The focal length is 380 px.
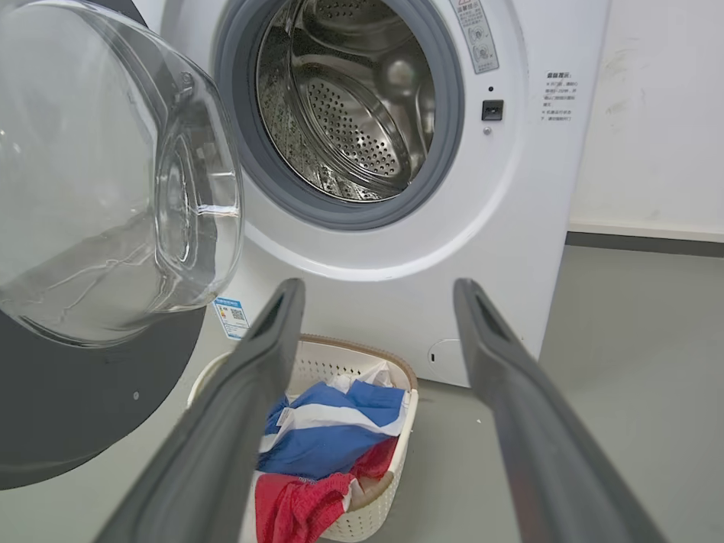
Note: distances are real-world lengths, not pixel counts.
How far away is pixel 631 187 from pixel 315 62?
2.697 feet

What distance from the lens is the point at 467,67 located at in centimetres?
40.1

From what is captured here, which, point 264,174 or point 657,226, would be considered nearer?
point 264,174

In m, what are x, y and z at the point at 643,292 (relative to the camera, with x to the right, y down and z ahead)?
(0.657, 0.048, 0.854)

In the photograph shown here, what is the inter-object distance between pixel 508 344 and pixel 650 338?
857mm

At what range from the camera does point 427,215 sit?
514mm

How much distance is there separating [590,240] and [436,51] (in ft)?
2.761

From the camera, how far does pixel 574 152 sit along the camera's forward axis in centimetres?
39.0

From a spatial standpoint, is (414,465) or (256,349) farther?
(414,465)

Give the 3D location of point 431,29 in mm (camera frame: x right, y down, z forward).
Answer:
(72, -256, 392)

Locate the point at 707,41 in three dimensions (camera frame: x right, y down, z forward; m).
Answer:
(0.706, -0.471, 0.715)

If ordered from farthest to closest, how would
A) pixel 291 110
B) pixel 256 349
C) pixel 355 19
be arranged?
pixel 291 110
pixel 355 19
pixel 256 349

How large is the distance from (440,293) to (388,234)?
4.55 inches

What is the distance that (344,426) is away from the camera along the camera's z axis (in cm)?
51.6

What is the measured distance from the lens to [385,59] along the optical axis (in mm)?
770

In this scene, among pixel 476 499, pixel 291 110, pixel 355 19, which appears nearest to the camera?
pixel 476 499

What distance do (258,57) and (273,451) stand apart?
0.553m

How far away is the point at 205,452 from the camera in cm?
6.5

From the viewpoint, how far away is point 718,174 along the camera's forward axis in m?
0.834

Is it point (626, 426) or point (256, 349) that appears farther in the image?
point (626, 426)

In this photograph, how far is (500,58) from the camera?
1.255ft

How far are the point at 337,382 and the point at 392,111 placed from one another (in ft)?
1.890

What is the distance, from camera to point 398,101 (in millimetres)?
806
